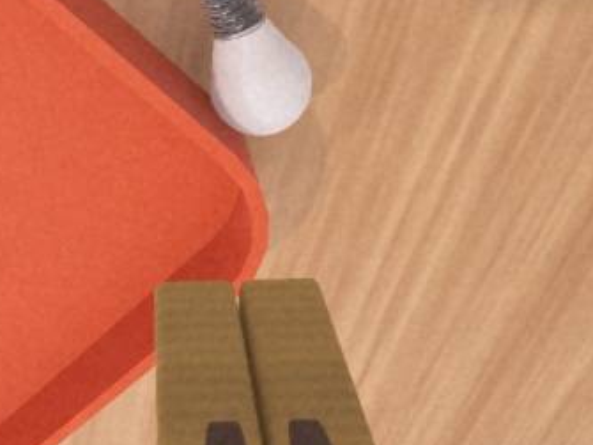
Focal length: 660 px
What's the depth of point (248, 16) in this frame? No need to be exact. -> 158 mm
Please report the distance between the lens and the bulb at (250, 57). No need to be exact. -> 159 mm
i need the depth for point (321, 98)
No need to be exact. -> 194 mm
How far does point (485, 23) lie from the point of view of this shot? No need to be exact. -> 192 mm
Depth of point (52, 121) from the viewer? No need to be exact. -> 176 mm
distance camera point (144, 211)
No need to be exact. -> 198 mm
